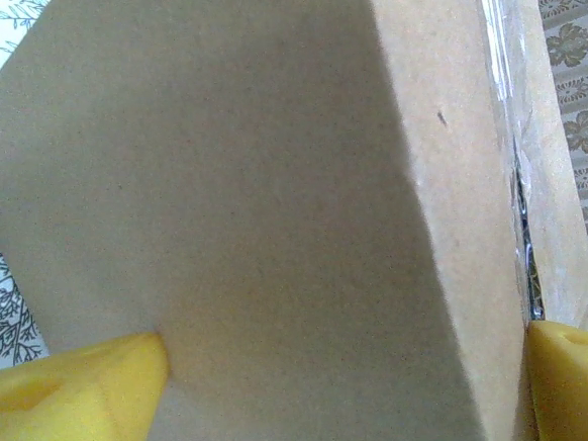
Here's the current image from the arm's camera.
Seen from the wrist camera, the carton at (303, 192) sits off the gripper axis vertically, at 4.8 cm up.
